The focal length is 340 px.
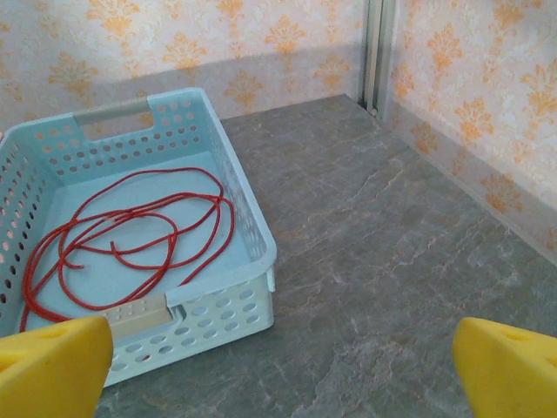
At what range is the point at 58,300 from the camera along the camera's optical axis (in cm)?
27.9

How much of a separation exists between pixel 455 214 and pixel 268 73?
1.090ft

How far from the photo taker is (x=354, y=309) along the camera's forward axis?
0.841 feet

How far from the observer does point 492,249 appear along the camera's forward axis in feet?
0.95

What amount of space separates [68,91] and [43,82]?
0.03 meters

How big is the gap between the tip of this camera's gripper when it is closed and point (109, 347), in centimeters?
4.8

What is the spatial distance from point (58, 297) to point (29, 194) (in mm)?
128

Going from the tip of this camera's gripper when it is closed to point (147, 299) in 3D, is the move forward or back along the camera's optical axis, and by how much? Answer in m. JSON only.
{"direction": "forward", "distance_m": 0.083}

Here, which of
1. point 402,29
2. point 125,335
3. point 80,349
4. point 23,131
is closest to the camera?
point 80,349

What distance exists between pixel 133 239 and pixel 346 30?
1.373ft

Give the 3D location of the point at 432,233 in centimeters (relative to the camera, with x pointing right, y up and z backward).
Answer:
(13.7, -2.5, -30.7)

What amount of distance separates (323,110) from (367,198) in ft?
0.70

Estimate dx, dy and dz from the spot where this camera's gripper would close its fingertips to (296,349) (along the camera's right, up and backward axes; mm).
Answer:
(10, -65, -143)

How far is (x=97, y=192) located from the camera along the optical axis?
0.39 meters

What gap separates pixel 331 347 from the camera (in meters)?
0.23

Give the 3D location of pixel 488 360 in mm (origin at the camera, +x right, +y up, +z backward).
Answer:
(49, -36, -79)

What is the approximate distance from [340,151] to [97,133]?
0.970ft

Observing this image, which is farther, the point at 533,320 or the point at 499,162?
the point at 499,162

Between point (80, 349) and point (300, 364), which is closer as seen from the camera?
point (80, 349)

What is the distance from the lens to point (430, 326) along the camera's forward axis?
0.792 feet

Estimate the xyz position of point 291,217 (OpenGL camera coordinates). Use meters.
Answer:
(0.009, -0.011, -0.339)

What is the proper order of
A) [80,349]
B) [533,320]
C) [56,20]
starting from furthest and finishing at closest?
[56,20] → [533,320] → [80,349]

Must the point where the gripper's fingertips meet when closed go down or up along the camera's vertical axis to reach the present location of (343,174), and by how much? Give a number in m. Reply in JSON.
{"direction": "up", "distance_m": 0.071}

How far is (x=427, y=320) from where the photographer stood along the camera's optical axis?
24.5cm

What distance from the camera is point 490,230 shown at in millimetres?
305

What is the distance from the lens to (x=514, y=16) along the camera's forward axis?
12.43 inches

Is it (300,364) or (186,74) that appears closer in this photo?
(300,364)
